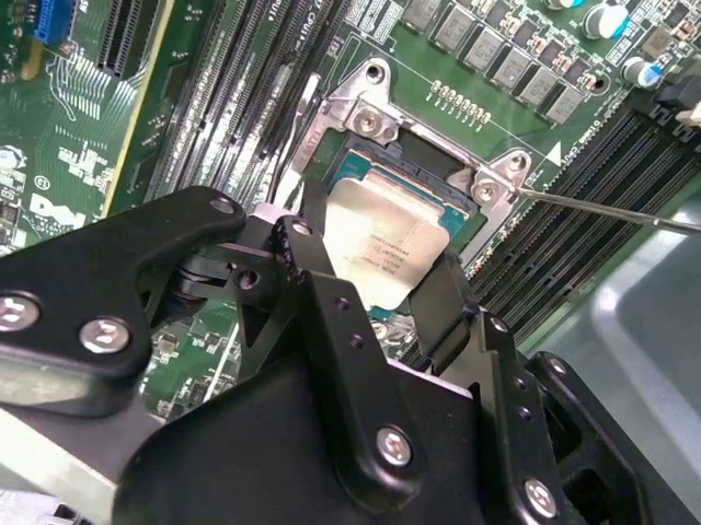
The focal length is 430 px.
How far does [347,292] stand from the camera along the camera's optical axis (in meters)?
0.090

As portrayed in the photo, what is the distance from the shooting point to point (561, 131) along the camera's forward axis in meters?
0.142

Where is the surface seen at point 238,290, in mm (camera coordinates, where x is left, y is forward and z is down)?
(27, 105, 7)

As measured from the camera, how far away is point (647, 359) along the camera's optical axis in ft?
0.485

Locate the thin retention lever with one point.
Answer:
(613,211)

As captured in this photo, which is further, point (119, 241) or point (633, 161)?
point (633, 161)

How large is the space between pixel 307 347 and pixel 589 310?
143mm

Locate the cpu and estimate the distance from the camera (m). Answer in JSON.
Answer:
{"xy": [383, 246], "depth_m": 0.146}

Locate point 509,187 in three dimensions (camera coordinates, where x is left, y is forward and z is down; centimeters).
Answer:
(-5.5, 14.8, -2.5)

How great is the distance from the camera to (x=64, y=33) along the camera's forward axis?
0.126 meters

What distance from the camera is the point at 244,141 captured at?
0.143 m

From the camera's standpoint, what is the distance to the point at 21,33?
0.112m

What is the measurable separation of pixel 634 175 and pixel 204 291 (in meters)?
0.145

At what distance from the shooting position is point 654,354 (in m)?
0.147

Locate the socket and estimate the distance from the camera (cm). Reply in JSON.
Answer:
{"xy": [433, 156], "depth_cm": 14.5}

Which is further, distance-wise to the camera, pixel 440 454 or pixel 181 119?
pixel 181 119

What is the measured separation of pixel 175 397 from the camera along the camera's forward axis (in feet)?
0.693

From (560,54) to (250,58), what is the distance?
0.094 metres

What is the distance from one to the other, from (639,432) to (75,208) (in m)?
0.209

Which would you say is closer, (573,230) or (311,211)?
(311,211)
